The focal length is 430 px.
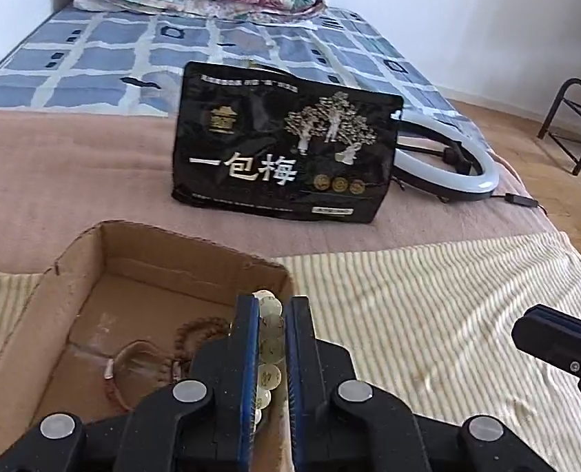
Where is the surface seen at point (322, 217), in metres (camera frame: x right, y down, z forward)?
(0.036, -0.021, 0.474)

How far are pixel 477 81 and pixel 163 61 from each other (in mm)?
1665

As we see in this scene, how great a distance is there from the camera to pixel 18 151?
0.436 metres

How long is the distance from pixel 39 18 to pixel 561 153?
2.207m

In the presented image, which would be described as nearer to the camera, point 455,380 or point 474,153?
point 455,380

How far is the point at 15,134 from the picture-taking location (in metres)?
0.457

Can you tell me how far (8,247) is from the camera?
13.34 inches

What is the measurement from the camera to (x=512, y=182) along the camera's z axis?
2.239 ft

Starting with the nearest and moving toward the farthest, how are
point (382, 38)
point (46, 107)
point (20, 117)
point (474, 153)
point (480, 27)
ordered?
1. point (20, 117)
2. point (46, 107)
3. point (474, 153)
4. point (382, 38)
5. point (480, 27)

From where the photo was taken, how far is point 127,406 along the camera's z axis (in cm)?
26.7

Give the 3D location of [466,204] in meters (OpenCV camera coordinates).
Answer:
(0.257, -0.042, 0.581)

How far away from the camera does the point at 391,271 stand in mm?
442

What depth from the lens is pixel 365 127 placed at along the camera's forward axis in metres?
0.437

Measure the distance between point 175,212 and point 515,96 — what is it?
210.8cm

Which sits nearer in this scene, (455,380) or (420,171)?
(455,380)

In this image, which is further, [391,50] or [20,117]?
[391,50]

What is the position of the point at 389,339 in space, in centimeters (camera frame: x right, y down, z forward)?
(9.1, 9.5, 37.4)

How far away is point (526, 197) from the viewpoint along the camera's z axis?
2.043 ft

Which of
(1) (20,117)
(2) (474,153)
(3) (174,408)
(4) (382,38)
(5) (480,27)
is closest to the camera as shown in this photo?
(3) (174,408)

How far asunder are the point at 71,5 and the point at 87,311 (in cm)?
105.1

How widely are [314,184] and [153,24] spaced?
74.3cm

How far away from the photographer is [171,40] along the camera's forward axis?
83.7 cm

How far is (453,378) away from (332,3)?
5.049 feet
